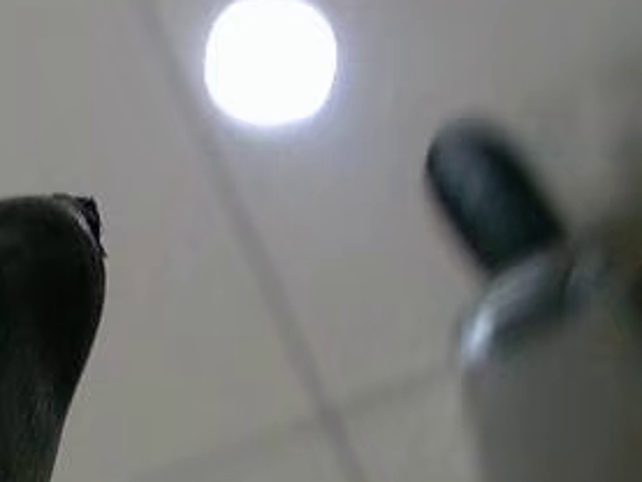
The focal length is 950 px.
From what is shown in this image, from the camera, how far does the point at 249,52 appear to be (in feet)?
2.10

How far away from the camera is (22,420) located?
78mm

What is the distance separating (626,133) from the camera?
0.61 metres

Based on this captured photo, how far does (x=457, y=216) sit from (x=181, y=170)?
0.642 ft

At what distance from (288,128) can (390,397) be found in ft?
0.65

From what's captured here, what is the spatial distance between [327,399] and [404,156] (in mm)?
181

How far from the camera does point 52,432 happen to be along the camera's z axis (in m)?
0.09

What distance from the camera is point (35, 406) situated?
8.1 cm

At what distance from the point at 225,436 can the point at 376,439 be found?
10.9cm

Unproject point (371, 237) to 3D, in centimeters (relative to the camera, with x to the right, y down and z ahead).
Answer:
(3.5, -0.3, 65.0)

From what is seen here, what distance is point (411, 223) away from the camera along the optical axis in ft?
2.11

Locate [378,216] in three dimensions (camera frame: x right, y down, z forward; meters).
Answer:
(0.039, -0.017, 0.646)

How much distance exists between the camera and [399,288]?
0.65 m

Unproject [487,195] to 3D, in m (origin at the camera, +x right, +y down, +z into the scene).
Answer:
(0.110, -0.030, 0.626)

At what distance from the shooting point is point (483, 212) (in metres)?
0.63

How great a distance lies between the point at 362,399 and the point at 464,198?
0.16m

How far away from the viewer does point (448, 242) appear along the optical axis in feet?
2.10
